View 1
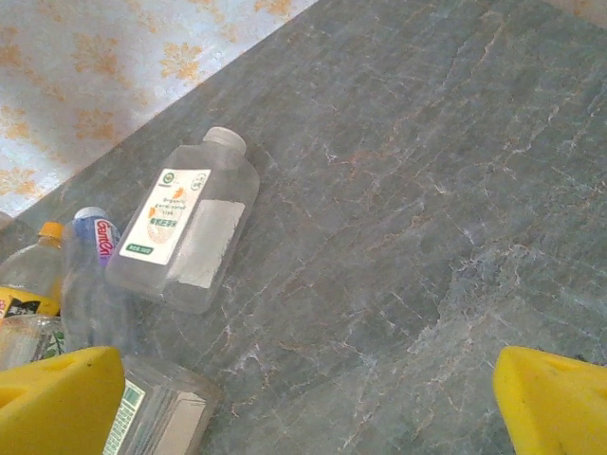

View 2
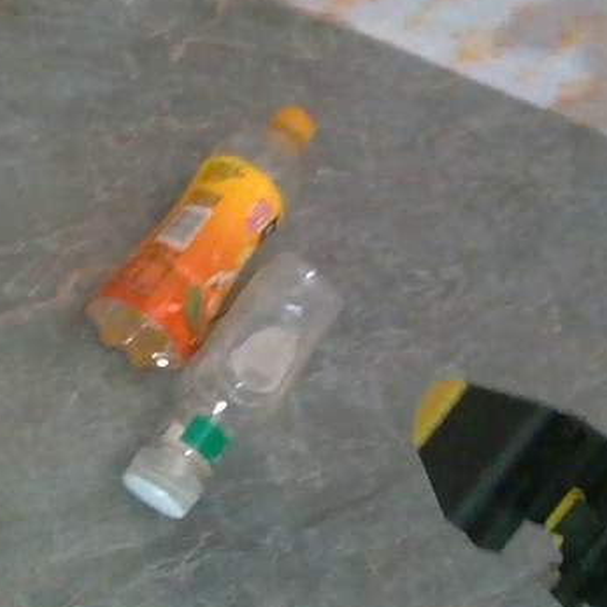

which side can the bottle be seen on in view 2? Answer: Left.
